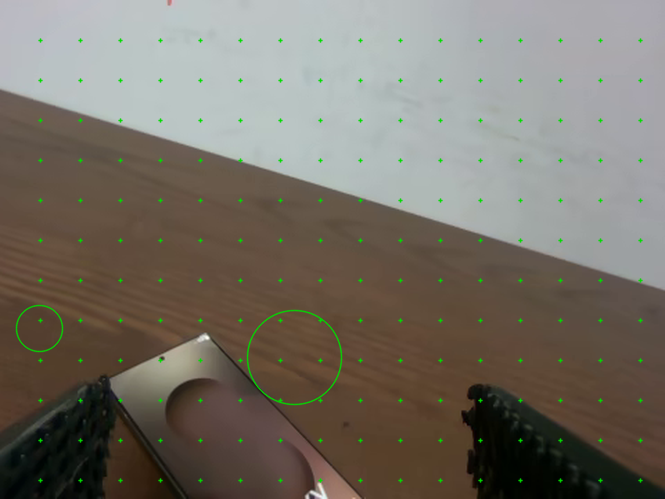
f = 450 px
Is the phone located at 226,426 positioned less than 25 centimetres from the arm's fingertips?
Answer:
yes
